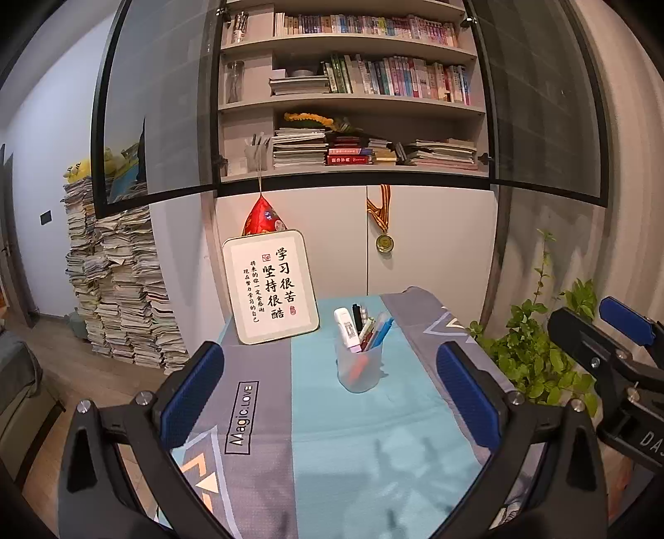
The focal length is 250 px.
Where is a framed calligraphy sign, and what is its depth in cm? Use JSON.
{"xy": [270, 286], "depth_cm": 55.4}
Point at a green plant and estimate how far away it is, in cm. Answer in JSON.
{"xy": [535, 353], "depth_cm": 54.3}
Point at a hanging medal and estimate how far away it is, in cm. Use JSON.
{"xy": [384, 243], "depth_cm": 84.8}
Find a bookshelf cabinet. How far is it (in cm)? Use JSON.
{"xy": [353, 104], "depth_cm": 77.6}
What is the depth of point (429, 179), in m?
0.81
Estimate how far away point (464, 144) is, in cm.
84.5
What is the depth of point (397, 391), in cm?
39.3
